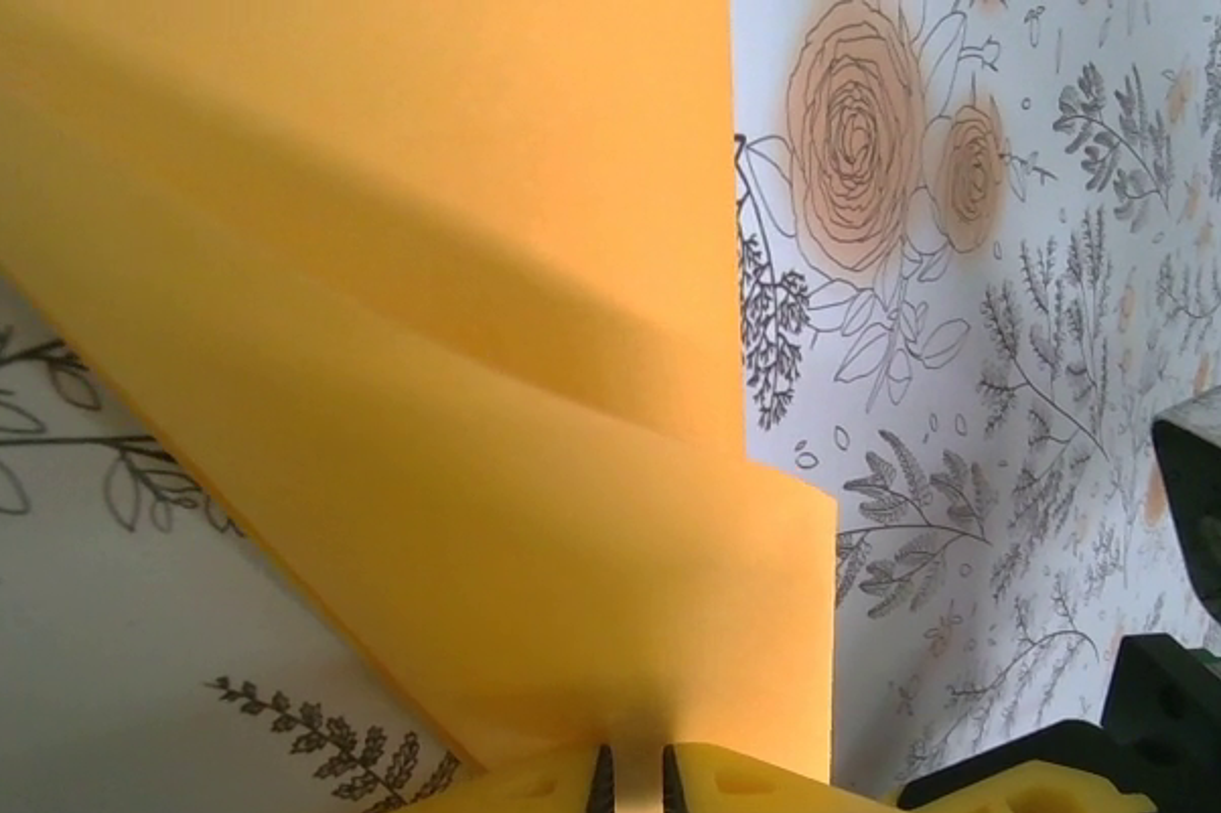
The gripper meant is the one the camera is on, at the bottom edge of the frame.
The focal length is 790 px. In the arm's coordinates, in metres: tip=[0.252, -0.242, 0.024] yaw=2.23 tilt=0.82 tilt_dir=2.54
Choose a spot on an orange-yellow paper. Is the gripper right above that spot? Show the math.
Orange-yellow paper: pixel (394, 254)
Going straight down, the gripper lands at: (632, 773)
Gap right in the image ≈ -0.022 m
Gap up in the image ≈ 0.060 m
Image right, in the arm's axes = (cos(yaw), sin(yaw)) = (cos(2.23), sin(2.23)) = (-0.612, 0.790)
Image up, in the arm's axes = (-sin(yaw), cos(yaw)) = (-0.790, -0.612)
Move = gap right × image right + gap up × image up = -0.022 × (-0.612, 0.790) + 0.060 × (-0.790, -0.612) = (-0.034, -0.054) m
New position = tip + move = (0.252, -0.242) + (-0.034, -0.054) = (0.218, -0.296) m
Distance to move = √((-0.034)² + (-0.054)²) = 0.064 m
Lined up (within 0.02 m)? 0.064 ≥ 0.02, so no
